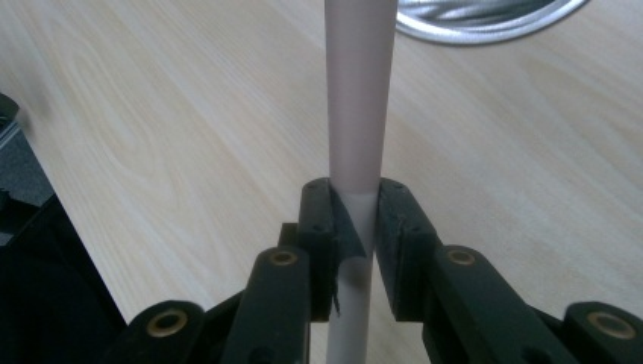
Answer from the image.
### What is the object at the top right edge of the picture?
It is a shiny, silver-coloured round metal object, only partly in view.

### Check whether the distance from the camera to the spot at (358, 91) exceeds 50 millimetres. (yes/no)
yes

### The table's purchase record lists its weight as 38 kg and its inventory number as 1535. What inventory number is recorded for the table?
The table's inventory number is 1535.

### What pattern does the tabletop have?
light wood grain

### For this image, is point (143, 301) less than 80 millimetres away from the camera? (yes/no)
no

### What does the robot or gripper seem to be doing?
gripping a pale rod

